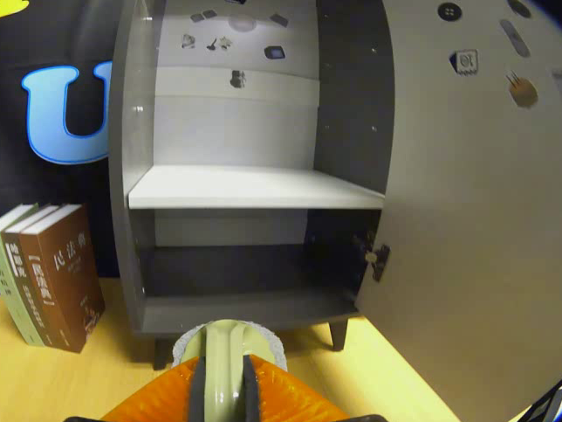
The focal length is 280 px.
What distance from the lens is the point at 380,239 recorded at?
1.289 ft

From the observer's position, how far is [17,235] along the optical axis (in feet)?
0.866

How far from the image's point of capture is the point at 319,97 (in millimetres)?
599

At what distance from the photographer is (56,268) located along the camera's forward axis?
0.319 metres

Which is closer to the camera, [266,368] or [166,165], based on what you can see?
[266,368]

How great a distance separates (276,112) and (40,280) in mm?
585

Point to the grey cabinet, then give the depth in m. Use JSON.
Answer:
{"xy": [224, 311], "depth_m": 0.375}

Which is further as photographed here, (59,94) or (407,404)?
(59,94)

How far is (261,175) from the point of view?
484 millimetres

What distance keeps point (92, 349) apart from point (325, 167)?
0.628 meters

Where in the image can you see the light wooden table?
[16, 399]

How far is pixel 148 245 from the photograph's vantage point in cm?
43.5

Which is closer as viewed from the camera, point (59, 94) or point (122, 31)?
point (122, 31)

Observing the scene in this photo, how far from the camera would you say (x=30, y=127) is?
0.449 metres

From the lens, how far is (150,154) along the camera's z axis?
1.529ft

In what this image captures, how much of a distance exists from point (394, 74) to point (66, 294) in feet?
2.189

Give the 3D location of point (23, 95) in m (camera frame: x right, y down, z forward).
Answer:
(-0.608, -0.353, 0.410)

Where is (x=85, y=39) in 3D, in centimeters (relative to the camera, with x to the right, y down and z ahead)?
(-45.1, -51.7, 44.9)

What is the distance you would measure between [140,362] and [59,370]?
156 millimetres
